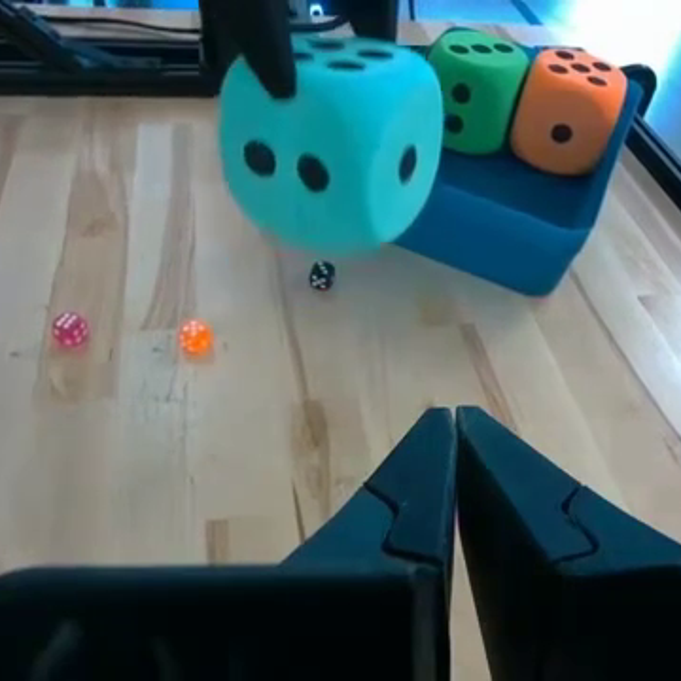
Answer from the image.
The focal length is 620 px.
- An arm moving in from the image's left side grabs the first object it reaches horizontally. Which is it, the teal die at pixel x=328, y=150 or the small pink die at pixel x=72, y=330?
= the small pink die
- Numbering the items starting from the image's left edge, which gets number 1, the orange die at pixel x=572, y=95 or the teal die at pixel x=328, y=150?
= the teal die
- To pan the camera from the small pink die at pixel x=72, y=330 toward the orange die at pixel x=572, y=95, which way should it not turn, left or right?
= left
